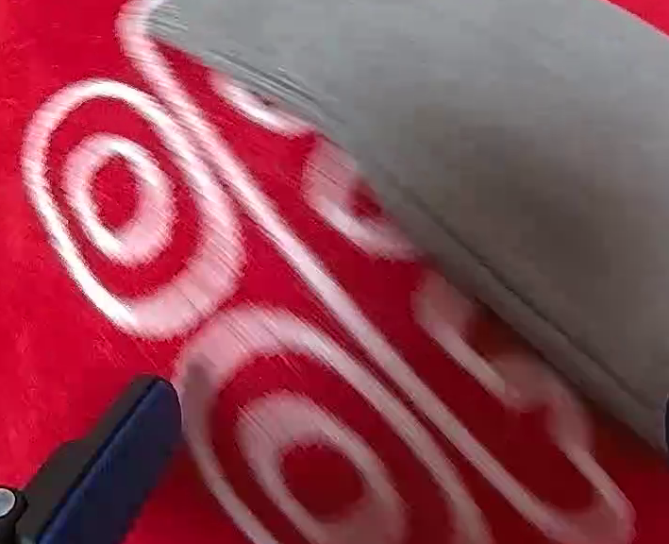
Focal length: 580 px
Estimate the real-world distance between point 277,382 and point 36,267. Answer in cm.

7.2

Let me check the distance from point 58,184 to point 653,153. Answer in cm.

16.1

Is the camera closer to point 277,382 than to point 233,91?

Yes.

